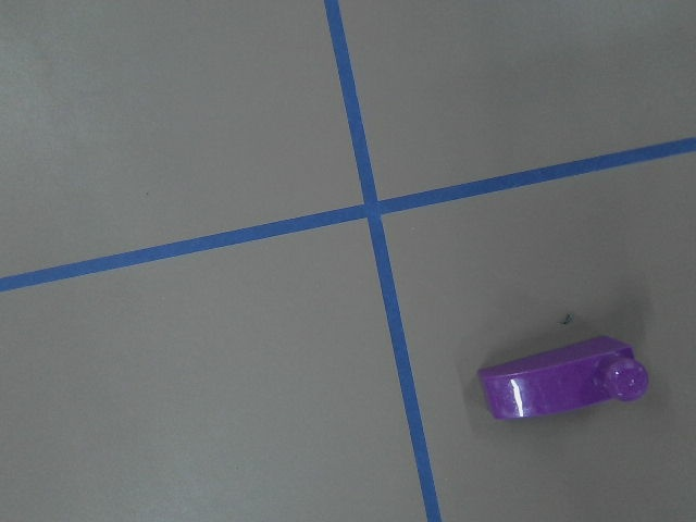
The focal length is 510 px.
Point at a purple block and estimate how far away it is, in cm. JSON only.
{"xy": [595, 370], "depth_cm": 33.4}
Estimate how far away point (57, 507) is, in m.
0.39
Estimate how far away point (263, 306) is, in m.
0.38
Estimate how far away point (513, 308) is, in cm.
36.9
